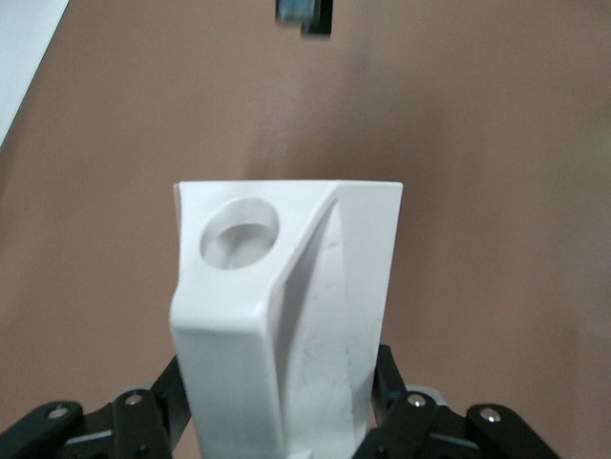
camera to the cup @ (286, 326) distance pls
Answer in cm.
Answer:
It's roughly 10.9 cm from the lens.
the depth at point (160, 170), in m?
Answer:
It's about 0.526 m away.
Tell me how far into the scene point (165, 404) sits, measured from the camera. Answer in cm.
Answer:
The depth is 11.8 cm.
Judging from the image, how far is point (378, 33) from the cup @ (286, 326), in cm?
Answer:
approx 61.0 cm
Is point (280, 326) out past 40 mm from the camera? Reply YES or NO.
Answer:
YES
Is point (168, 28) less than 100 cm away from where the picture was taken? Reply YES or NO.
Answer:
YES
